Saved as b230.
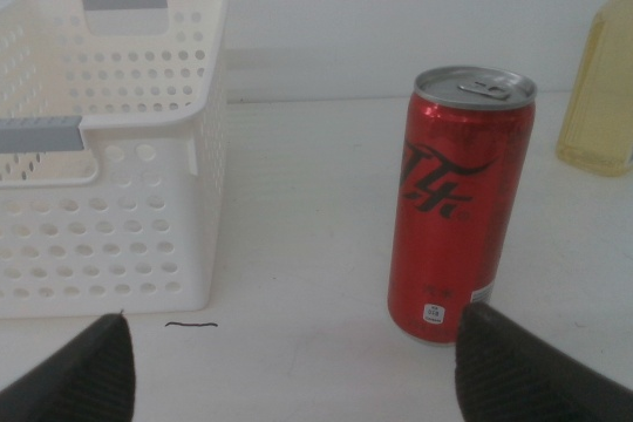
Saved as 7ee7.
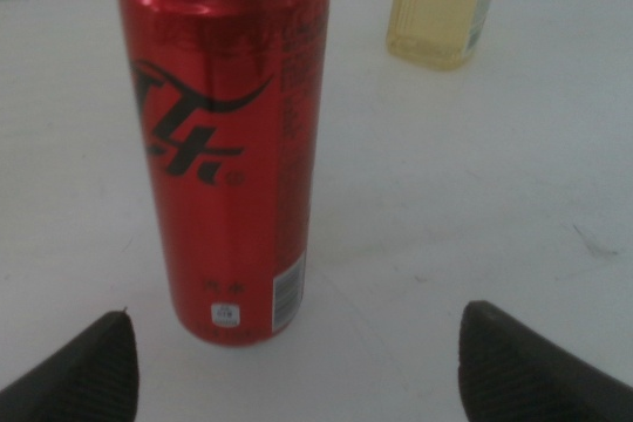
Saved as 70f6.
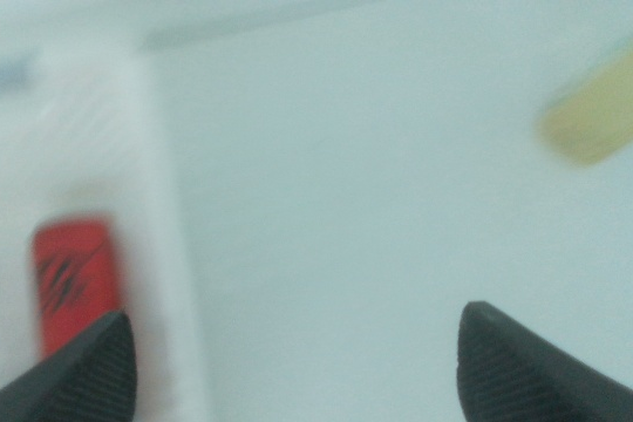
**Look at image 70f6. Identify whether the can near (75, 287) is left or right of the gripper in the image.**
The can near (75, 287) is positioned to the gripper's left.

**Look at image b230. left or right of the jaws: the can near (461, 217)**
The lateral correction needed for the can near (461, 217) is to the right.

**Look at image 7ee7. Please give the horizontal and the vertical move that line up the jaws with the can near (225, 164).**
The horizontal and vertical correction to target the can near (225, 164) is 0.7 inches to the left and 1.2 inches up.

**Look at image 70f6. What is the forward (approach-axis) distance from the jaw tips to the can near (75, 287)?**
Depth-wise, along the approach, the can near (75, 287) lies in front of the fingers by 7.1 inches.

